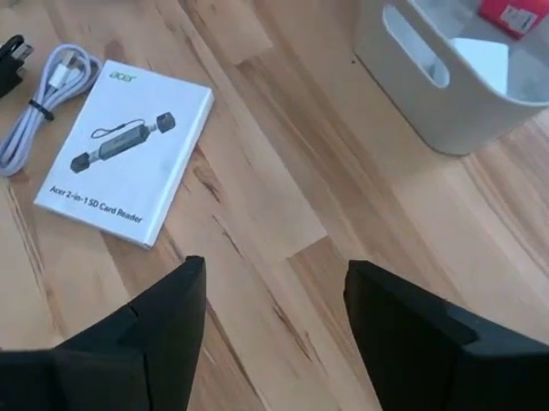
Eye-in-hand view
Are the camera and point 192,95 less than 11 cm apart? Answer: No
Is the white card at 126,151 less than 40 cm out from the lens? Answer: Yes
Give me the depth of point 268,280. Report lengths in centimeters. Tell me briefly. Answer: About 24 cm from the camera.
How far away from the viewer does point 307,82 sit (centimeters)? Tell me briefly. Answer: About 28 cm from the camera.
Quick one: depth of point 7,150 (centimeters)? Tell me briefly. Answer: 24 cm.
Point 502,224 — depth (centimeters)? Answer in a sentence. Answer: The depth is 25 cm.
